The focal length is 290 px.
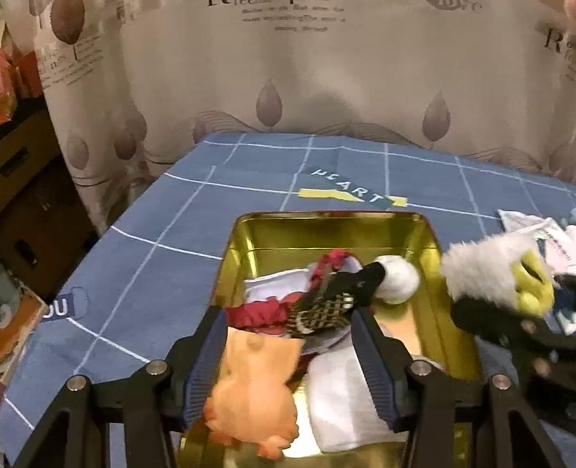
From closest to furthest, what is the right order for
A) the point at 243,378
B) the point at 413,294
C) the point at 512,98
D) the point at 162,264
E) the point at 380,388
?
the point at 380,388, the point at 243,378, the point at 413,294, the point at 162,264, the point at 512,98

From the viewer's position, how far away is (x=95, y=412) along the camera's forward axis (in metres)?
0.058

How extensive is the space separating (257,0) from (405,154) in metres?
0.339

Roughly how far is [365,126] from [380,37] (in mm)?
155

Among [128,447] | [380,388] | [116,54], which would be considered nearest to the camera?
[128,447]

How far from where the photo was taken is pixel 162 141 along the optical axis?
51.2 cm

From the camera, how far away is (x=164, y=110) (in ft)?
1.542

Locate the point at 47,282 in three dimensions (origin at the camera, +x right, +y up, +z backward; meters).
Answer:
(-0.677, -0.137, -0.585)

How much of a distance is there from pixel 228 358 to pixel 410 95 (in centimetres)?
43.6

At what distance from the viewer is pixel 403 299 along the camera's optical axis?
21.6 centimetres

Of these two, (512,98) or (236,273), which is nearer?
(236,273)

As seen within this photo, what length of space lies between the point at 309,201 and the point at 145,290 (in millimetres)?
214

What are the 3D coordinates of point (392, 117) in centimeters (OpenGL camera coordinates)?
(17.0, 18.9, -41.7)

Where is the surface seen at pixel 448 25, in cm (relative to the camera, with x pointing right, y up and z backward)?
(23.5, 30.6, -28.7)

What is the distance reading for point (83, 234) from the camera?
69.6 centimetres

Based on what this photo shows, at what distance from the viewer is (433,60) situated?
33.4cm

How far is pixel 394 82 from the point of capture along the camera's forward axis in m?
0.376

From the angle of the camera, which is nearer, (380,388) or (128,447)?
(128,447)

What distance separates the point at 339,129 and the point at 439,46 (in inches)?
8.75

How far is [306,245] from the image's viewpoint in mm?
279

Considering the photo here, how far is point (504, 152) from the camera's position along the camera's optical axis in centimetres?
39.1

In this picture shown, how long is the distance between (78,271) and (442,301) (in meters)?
0.363
